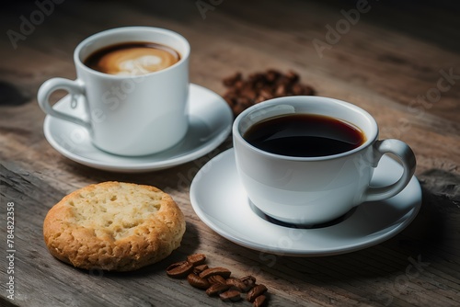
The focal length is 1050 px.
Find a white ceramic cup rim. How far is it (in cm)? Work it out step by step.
Pixel: (313, 99)
Opposite edges: (234, 123), (377, 127)
Size in pixels = √((377 - 234)² + (127 - 123)²) = 143 px
Actual size ≈ 8.5 cm
Distance = focal length × actual size / size in pixels = 1050 × 8.5 / 143 = 62.4 cm
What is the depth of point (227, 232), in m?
0.610
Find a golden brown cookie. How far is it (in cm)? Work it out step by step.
Pixel: (113, 226)
Opposite edges: (43, 232), (183, 222)
Size in pixels = √((183 - 43)² + (232 - 222)²) = 140 px
Actual size ≈ 8.1 cm
Distance = focal length × actual size / size in pixels = 1050 × 8.1 / 140 = 60.8 cm
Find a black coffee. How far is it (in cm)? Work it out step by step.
Pixel: (304, 135)
Opposite edges: (244, 134), (365, 138)
Size in pixels = √((365 - 244)² + (138 - 134)²) = 121 px
Actual size ≈ 7.3 cm
Distance = focal length × actual size / size in pixels = 1050 × 7.3 / 121 = 63.3 cm
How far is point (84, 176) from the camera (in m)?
0.702
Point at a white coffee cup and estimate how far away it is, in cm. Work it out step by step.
Pixel: (316, 175)
Opposite edges: (236, 162), (413, 169)
Size in pixels = √((413 - 236)² + (169 - 162)²) = 177 px
Actual size ≈ 10.3 cm
Distance = focal length × actual size / size in pixels = 1050 × 10.3 / 177 = 61.1 cm
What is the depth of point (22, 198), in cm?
67.8
